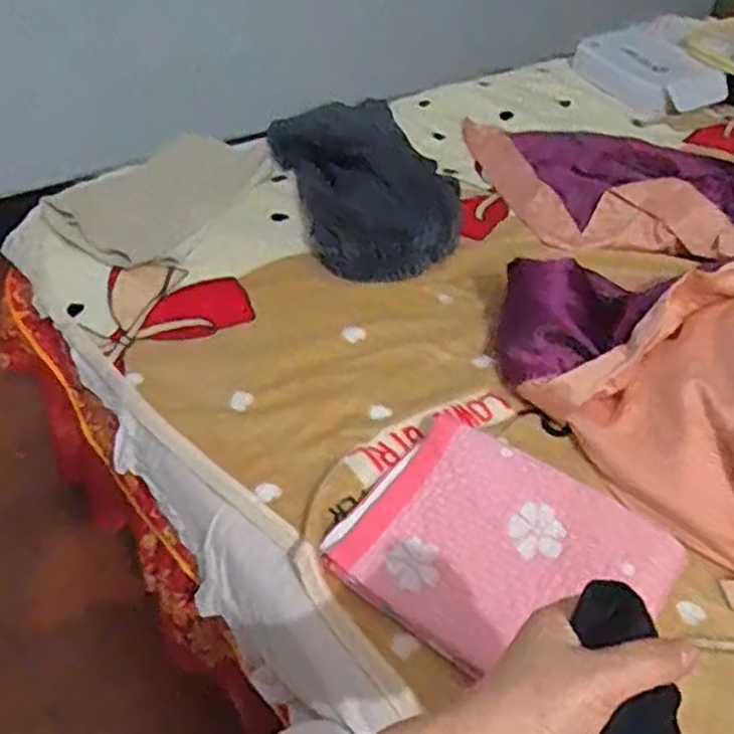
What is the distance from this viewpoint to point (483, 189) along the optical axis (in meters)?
1.111

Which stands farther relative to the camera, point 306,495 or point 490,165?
point 490,165

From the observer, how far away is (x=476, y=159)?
3.854ft

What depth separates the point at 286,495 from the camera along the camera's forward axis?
2.455ft

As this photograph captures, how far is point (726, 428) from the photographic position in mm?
673

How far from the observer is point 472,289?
95.1cm

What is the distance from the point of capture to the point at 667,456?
27.53 inches

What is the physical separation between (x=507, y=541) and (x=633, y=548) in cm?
10.3

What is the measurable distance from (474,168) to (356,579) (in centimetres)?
71.2

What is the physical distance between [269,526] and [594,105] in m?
0.988

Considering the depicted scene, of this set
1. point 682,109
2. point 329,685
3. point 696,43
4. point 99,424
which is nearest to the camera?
point 329,685

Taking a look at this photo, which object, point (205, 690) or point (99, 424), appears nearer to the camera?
point (99, 424)

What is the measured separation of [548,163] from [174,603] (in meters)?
0.781

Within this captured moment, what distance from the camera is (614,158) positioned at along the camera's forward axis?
1114mm

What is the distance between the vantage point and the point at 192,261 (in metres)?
0.938

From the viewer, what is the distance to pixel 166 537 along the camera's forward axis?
85.4 cm

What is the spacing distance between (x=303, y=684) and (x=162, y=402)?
1.051 ft

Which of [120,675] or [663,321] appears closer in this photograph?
[663,321]

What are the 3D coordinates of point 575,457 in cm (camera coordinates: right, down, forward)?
(20.3, 8.9, 76.6)

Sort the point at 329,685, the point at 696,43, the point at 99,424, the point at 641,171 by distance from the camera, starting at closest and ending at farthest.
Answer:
the point at 329,685
the point at 99,424
the point at 641,171
the point at 696,43

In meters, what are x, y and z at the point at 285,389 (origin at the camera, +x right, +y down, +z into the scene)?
(-0.085, 0.024, 0.818)

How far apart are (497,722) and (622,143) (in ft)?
3.190

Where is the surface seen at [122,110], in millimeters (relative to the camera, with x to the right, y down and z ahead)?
(-609, -639, 1956)
